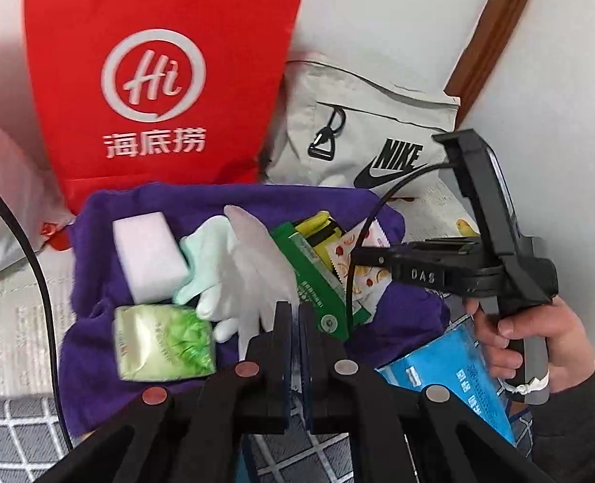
How far does the camera sit from the green packet located at (315, 286) in centimetres? Answer: 26.6 cm
What is the direct line distance between the red paper bag located at (163, 64) and the grey Nike pouch located at (358, 127) in centimetres? Answer: 22.9 cm
The green tissue pack located at (163, 344) is how far from the camera in centimetres? Answer: 18.4 cm
Compare the depth of the white sponge block located at (149, 254) and the grey Nike pouch located at (358, 127). Which is farther? Answer: The grey Nike pouch
For this image, determine the depth of the purple towel located at (129, 286). Answer in centimetres. Answer: 20.7 cm
Which object has the greater depth, the red paper bag located at (163, 64) or the blue pack located at (451, 377)? Answer: The blue pack
